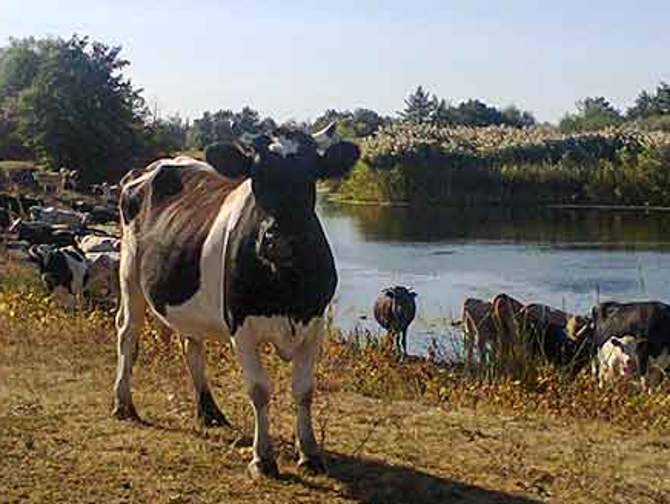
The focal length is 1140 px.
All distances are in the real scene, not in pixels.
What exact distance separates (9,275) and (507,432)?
13.9 m

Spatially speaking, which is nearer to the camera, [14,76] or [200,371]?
[200,371]

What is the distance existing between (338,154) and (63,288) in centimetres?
1083

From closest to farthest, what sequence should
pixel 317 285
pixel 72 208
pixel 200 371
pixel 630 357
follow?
pixel 317 285, pixel 200 371, pixel 630 357, pixel 72 208

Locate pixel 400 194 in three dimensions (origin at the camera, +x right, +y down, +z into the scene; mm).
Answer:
(2572, -2259, 44649)

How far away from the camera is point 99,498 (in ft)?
18.3

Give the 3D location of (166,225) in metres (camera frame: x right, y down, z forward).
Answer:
(-1.03, -0.16, 7.07)

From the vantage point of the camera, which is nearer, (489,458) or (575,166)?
(489,458)

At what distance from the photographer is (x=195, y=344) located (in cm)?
719

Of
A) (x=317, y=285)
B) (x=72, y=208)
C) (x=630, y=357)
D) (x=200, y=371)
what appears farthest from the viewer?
(x=72, y=208)

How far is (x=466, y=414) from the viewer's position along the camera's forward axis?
26.4 feet

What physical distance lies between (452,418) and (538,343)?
469 centimetres

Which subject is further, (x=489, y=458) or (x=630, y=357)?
(x=630, y=357)

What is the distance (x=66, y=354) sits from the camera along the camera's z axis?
9534 millimetres

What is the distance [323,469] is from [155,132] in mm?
38951

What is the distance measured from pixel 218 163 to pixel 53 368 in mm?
3380

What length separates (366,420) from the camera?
757 centimetres

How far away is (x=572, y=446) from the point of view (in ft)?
23.4

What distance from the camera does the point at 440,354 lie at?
13758 mm

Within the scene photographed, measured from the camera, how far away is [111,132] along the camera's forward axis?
4025 centimetres

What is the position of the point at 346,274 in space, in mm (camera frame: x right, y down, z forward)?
(256, 484, 24701)

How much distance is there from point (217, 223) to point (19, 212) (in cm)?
2374

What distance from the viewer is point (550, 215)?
3901 cm
